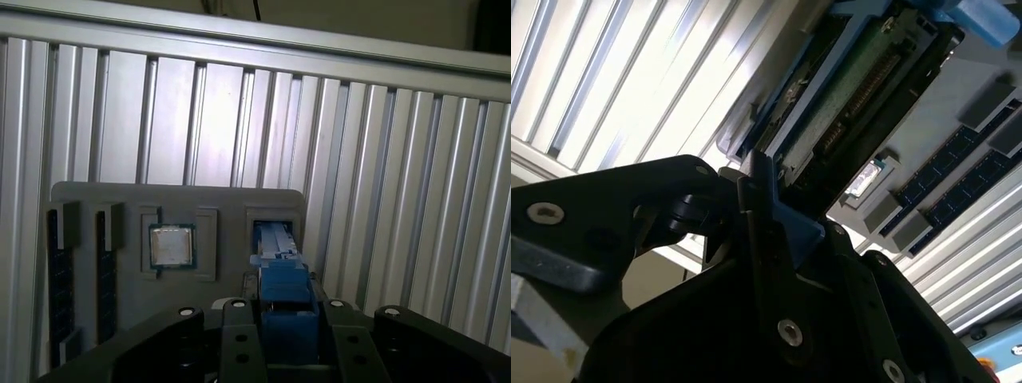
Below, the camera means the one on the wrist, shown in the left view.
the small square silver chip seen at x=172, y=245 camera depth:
25 centimetres
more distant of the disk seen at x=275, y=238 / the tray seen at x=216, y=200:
the tray
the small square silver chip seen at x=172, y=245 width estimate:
3 centimetres
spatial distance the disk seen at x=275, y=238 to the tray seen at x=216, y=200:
8 centimetres
